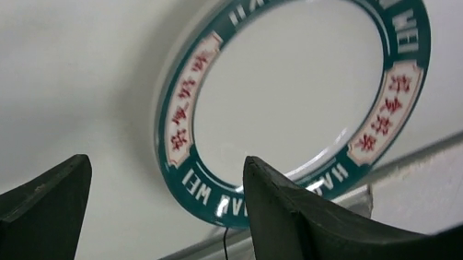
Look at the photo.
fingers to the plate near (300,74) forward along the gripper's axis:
9.8 cm
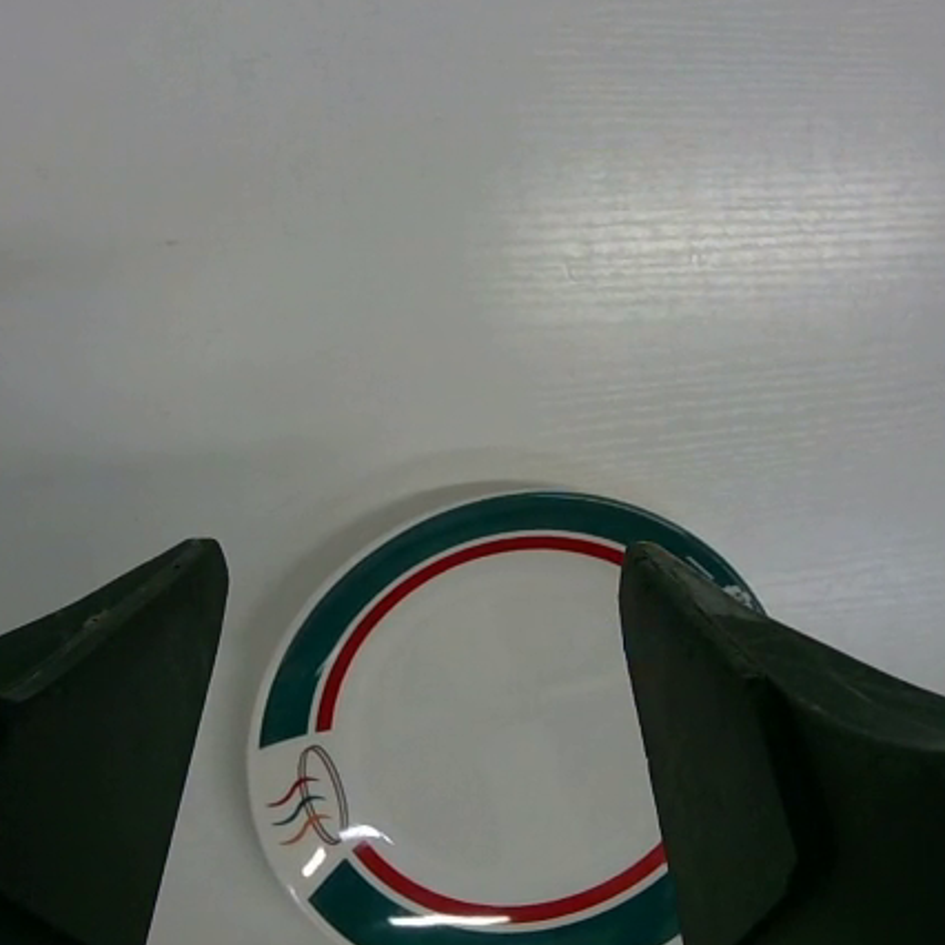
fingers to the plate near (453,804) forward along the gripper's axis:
1.8 cm
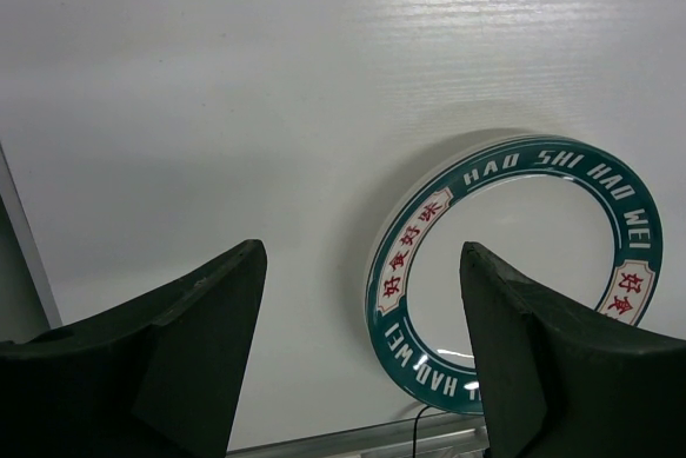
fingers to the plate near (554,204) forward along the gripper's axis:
9.9 cm
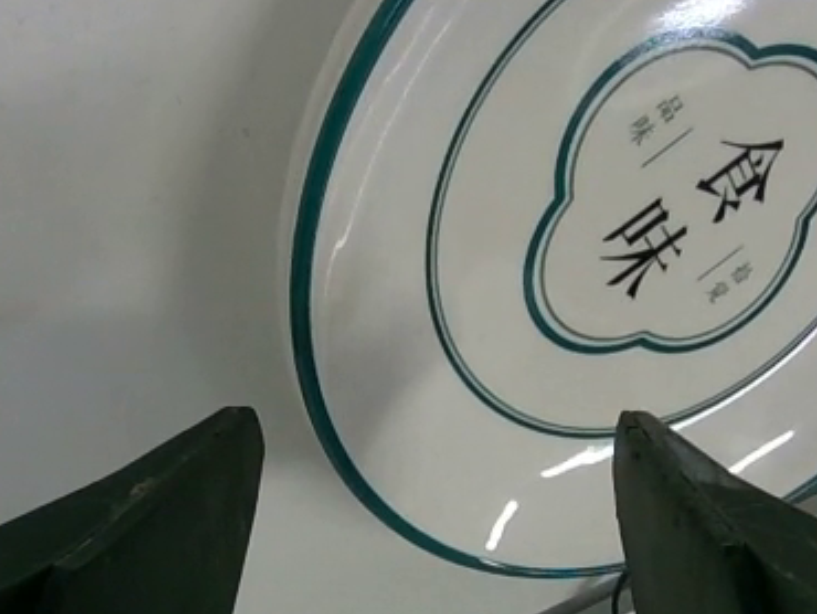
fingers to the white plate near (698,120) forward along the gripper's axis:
7.0 cm
